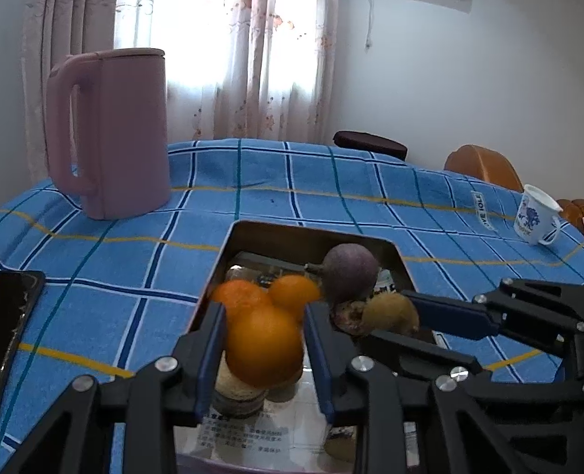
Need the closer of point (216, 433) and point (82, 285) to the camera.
Of point (216, 433) and point (82, 285), the shallower in depth is point (216, 433).
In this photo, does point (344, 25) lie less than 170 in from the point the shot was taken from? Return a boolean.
True
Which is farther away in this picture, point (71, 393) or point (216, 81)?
Of the pair point (71, 393) and point (216, 81), the one farther out is point (216, 81).
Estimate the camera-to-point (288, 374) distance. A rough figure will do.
From where the picture was taken, point (288, 374) is about 4 in away.
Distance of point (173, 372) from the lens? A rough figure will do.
The camera is separated from point (173, 372) by 3 in.
